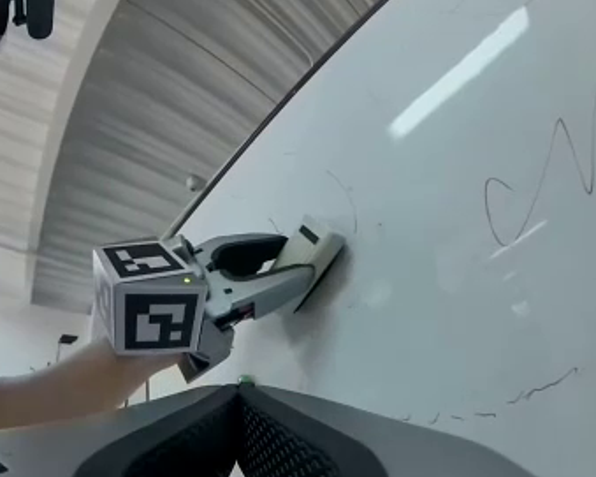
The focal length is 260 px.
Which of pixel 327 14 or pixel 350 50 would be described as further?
pixel 327 14

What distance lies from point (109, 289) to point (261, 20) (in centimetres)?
173.9

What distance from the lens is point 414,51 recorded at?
300 millimetres

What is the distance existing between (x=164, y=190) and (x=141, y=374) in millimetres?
2178

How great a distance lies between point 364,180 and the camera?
0.309 metres

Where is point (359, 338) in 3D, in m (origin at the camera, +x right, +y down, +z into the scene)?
(0.063, 0.098, 0.256)

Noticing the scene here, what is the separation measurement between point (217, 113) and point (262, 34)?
60.4 cm

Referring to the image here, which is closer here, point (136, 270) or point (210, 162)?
point (136, 270)

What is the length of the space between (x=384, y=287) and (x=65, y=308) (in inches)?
168.20

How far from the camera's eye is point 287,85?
1683mm

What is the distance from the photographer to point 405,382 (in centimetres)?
21.3

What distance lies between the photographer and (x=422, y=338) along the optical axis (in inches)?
8.53

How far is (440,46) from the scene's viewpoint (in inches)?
10.79

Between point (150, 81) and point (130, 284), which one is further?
point (150, 81)

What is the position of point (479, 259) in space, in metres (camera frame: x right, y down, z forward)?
(0.149, 0.016, 0.206)

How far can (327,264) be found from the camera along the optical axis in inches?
12.20

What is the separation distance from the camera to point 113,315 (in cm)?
14.3

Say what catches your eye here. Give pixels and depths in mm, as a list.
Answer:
- eraser (317, 259): 271 mm
